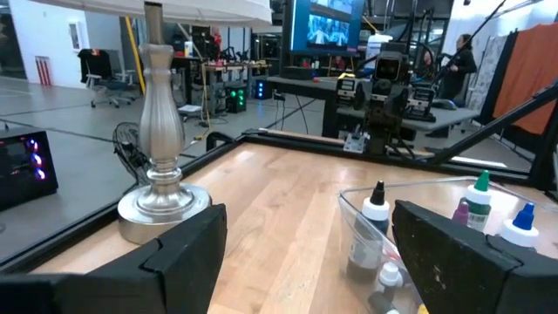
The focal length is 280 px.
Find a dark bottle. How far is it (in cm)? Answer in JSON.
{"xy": [364, 257], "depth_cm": 28.9}
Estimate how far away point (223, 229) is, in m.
0.099
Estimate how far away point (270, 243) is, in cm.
37.9
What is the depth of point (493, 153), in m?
3.216
